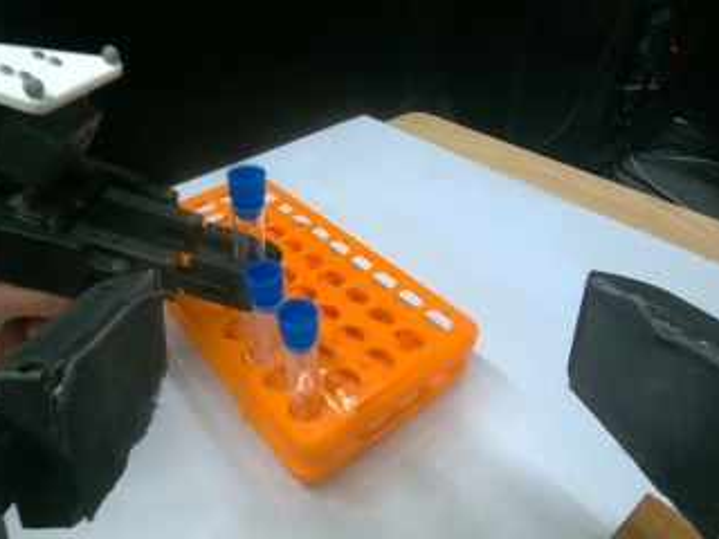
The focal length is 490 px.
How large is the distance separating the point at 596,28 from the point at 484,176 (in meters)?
1.061

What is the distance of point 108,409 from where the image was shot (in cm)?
7.0

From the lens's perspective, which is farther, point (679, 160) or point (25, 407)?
point (679, 160)

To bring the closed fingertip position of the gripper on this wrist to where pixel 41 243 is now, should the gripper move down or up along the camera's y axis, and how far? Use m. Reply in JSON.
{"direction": "up", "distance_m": 0.019}

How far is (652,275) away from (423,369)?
228 mm

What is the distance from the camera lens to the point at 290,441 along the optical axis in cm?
22.1

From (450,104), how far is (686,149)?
0.926 m

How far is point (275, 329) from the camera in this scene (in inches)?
8.50

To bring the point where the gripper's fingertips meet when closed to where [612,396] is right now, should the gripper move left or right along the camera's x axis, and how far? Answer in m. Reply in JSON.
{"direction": "right", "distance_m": 0.044}

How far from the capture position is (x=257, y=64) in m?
1.192

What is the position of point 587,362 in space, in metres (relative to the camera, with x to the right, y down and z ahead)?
(0.041, 0.017, 0.092)

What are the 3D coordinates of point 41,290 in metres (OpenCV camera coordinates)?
(-0.134, 0.009, 0.194)

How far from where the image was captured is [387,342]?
265 mm

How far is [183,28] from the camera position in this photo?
100.2 centimetres

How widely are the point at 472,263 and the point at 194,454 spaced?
24.6cm

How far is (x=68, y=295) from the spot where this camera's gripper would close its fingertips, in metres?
0.147

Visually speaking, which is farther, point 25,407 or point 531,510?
point 531,510

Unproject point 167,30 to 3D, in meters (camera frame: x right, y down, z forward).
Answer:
(-0.399, -0.498, 0.978)

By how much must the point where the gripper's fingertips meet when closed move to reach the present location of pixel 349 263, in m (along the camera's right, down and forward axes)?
(-0.006, -0.012, 0.204)

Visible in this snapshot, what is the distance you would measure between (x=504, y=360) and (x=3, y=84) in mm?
296

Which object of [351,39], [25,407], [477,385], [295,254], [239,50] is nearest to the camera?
[25,407]

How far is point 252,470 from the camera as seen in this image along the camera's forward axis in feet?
0.844

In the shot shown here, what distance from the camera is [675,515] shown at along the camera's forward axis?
15.9cm

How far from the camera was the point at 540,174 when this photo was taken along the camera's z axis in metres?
0.534

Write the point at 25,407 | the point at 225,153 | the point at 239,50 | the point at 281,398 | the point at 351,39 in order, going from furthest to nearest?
the point at 351,39, the point at 225,153, the point at 239,50, the point at 281,398, the point at 25,407

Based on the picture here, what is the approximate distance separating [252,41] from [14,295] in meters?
1.114

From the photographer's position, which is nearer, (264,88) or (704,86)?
(264,88)
